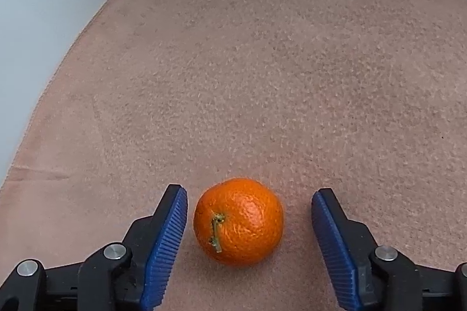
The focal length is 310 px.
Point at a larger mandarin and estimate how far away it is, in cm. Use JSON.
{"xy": [238, 229], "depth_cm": 10.7}
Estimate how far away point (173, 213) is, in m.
0.10
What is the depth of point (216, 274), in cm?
12.9
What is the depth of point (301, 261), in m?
0.12
